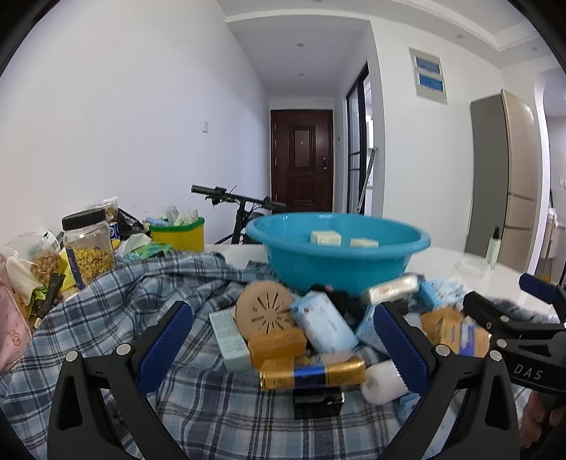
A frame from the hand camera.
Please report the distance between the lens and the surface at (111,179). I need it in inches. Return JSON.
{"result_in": 22.6}
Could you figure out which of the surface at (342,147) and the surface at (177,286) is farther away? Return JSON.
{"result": "surface at (342,147)"}
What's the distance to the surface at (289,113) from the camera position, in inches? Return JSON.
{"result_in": 153.4}
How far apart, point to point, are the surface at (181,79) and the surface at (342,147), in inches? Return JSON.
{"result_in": 115.3}
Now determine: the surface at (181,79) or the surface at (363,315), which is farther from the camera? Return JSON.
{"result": "surface at (181,79)"}
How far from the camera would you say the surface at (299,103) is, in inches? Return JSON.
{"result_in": 149.3}
